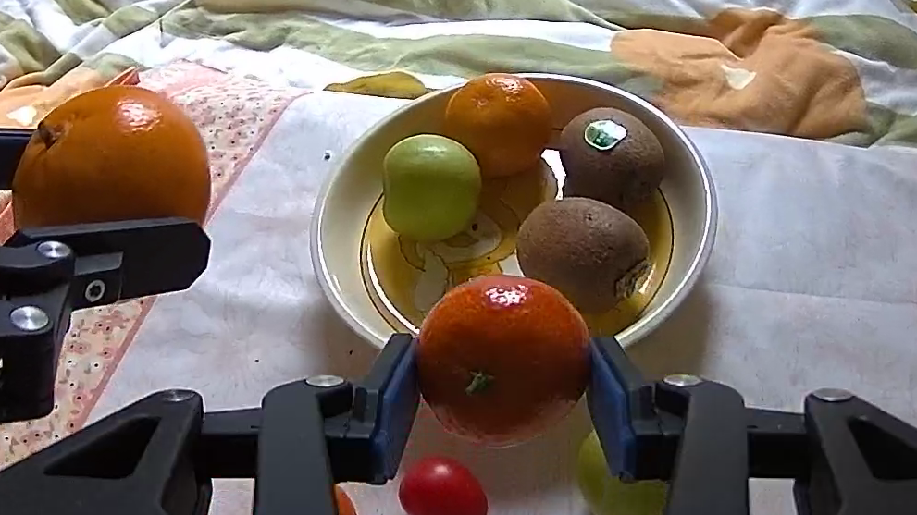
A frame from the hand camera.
Could you tell me the width of the green apple at (433,180)? I need it in meters. No need to be exact.
Somewhere near 0.05 m.
Compute the norm of the vector from the bowl at (382,280) to the green sticker at (603,134). I need it in meters. No need to be exact.
It comes to 0.13 m.
